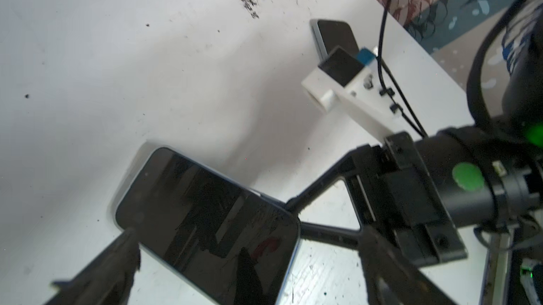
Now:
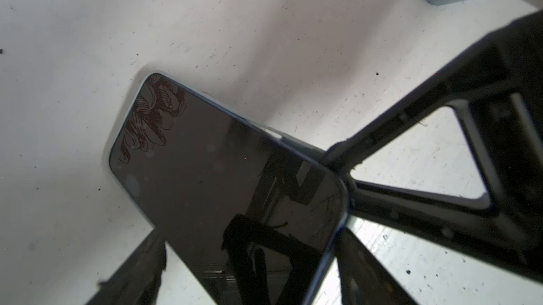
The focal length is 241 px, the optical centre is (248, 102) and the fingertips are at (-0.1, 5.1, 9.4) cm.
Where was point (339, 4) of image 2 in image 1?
[294, 106]
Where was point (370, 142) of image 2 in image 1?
[308, 197]
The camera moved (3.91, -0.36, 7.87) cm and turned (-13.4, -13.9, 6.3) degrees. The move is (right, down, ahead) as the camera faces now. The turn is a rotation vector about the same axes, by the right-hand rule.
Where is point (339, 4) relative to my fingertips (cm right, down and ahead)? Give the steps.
In image 1: (294, 106)
Lens distortion: small, but non-square pixels can throw off triangulation
Depth by eye ≈ 21.7 cm
Right of the camera ≈ 8.3 cm
Down from the camera ≈ -8.2 cm
From the fingertips = (right, down, depth) - fingertips = (8.3, -8.2, 21.7) - (-0.1, 5.1, 9.4) = (8.4, -13.3, 12.3) cm
Between the fingers? no
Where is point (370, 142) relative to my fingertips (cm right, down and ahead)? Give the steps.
In image 1: (308, 197)
Lens distortion: small, but non-square pixels can throw off triangulation
Depth by eye ≈ 9.2 cm
Right of the camera = (x - centre x) × depth / focal length = (370 - 248) × 9.2 / 241 = 4.7 cm
Down from the camera = (y - centre y) × depth / focal length = (142 - 102) × 9.2 / 241 = 1.5 cm
From the fingertips = (right, down, depth) - fingertips = (4.7, 1.5, 9.2) - (-0.1, 5.1, 9.4) = (4.8, -3.6, -0.2) cm
Between the fingers? no
